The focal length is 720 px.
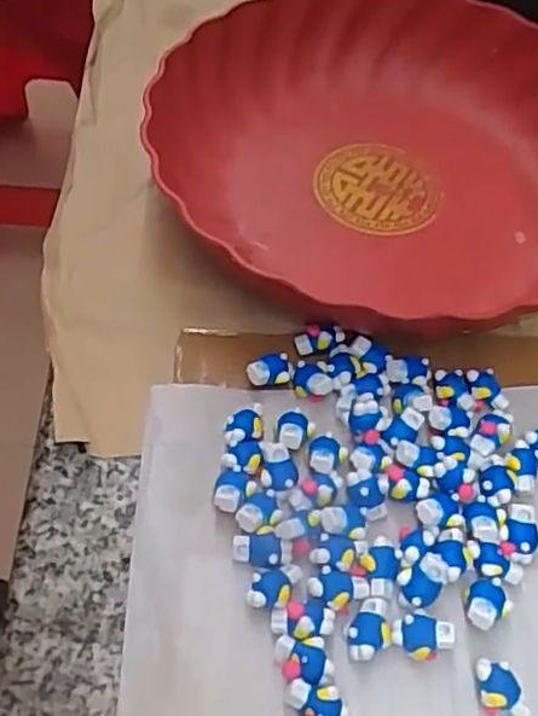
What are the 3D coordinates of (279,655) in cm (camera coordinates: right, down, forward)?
(0.4, 10.3, 24.7)

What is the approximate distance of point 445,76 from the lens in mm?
428

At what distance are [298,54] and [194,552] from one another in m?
0.300

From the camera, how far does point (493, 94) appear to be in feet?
1.380

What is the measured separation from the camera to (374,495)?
0.275m

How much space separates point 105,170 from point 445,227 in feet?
0.607

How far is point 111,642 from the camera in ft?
0.850

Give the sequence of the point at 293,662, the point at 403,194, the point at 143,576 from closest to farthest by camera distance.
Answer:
the point at 293,662 < the point at 143,576 < the point at 403,194

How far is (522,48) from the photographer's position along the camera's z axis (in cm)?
40.7

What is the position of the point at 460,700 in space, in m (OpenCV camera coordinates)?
(0.065, 0.117, 0.244)

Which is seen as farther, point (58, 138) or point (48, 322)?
point (58, 138)

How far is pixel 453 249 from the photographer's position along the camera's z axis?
37.3 cm

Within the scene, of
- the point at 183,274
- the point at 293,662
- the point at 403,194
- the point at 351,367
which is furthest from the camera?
the point at 403,194

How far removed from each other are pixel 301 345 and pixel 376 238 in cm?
8.6

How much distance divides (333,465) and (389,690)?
0.084 meters

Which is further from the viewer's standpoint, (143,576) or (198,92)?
(198,92)

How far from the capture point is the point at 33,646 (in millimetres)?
257

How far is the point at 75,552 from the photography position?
0.278 meters

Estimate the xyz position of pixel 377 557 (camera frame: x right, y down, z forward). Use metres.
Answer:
(0.040, 0.074, 0.265)

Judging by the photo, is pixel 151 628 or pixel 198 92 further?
pixel 198 92

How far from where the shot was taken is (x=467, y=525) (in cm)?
27.5

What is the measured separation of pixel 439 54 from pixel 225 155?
145 mm

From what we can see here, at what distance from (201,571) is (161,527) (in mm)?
25
